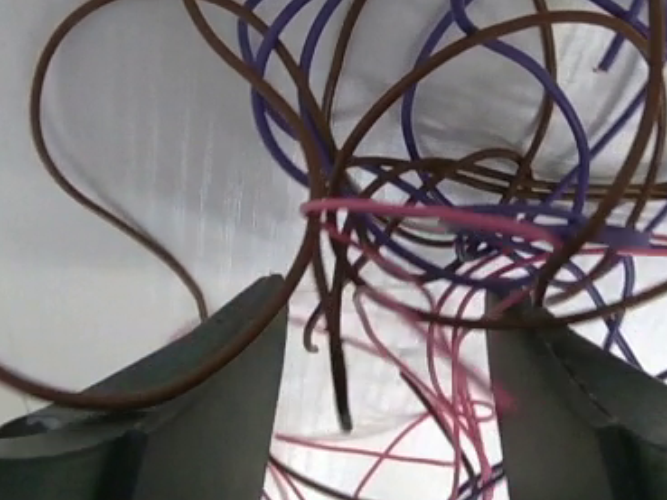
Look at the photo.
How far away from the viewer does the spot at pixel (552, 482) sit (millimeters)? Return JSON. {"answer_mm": 89}
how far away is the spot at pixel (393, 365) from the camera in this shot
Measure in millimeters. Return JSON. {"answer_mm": 189}
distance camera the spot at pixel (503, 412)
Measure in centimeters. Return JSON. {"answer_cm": 12.8}
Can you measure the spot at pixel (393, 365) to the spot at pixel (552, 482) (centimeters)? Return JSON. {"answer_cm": 10.1}
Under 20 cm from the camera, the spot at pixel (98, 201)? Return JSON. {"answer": true}
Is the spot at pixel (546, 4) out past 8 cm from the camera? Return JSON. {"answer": true}
